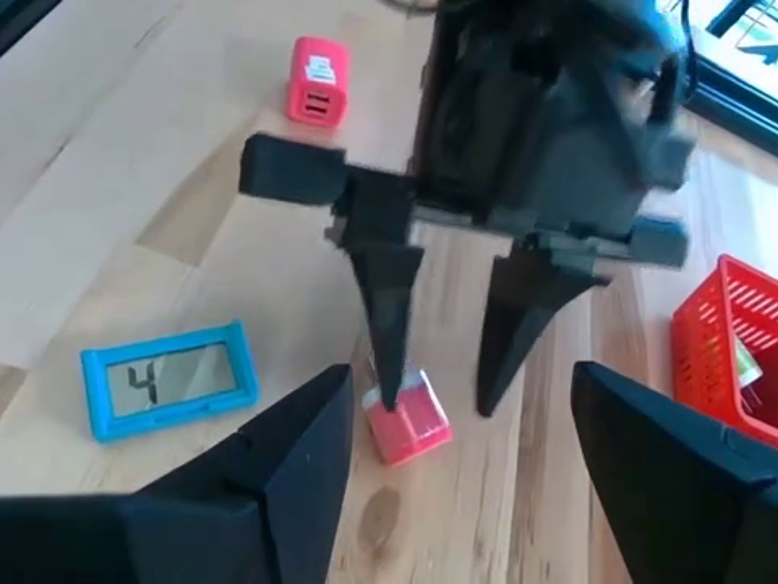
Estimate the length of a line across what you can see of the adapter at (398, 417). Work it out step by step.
Physical span ≈ 3.3 cm
Opposite edges: (371, 431), (437, 399)
Span in the image = sqrt((437 - 371)^2 + (431 - 399)^2) = 73 px
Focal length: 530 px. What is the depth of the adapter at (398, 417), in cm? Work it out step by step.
Depth = focal length * physical span / span in the image = 530 * 3.3 / 73 = 24.0 cm
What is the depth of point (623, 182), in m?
0.164
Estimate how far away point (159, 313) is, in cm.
23.8
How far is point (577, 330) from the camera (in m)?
0.329
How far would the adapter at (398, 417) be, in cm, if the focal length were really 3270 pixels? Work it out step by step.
Depth = focal length * physical span / span in the image = 3270 * 3.3 / 73 = 147.8 cm
